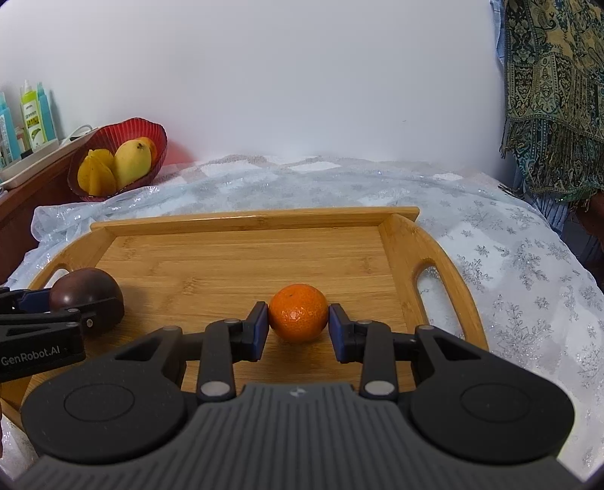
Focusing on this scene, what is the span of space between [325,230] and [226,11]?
49.2 centimetres

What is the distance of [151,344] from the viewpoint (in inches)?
3.10

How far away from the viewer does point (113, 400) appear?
1.74 inches

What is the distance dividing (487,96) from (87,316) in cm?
72.5

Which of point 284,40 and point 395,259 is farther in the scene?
point 284,40

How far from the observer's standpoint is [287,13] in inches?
15.92

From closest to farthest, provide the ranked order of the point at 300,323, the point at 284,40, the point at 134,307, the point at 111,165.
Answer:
the point at 300,323 < the point at 134,307 < the point at 111,165 < the point at 284,40

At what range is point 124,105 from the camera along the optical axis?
52.2cm

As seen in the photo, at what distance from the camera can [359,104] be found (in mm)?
506

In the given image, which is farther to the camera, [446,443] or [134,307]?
[134,307]

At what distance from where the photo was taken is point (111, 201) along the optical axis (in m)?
0.355

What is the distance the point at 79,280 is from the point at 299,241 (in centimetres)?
19.4

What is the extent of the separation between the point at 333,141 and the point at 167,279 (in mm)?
448

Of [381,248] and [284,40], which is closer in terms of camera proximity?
[381,248]

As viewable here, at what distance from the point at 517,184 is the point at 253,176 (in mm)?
570

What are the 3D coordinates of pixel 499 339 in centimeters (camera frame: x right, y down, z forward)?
(15.3, 7.5, 16.4)

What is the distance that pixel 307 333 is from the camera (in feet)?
0.442

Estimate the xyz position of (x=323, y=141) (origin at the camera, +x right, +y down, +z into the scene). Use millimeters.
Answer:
(50, -207, 558)

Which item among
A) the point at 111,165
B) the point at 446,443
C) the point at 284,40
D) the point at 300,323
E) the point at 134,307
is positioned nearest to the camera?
the point at 446,443

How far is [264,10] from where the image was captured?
402 millimetres

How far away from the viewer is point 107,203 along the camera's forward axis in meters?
0.351

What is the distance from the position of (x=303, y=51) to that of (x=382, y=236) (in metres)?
0.414

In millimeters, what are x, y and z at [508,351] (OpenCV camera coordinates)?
(156, 83, 154)
